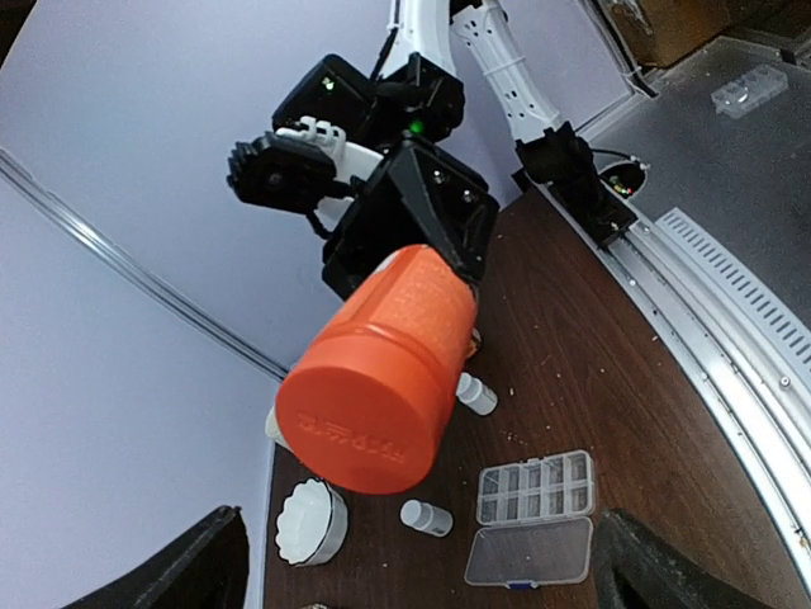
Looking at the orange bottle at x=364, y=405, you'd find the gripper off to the right in this shot.
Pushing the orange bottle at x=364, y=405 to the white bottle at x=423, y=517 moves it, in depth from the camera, farther
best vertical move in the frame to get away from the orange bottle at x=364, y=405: down
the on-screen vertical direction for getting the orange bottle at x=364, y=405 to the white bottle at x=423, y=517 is down
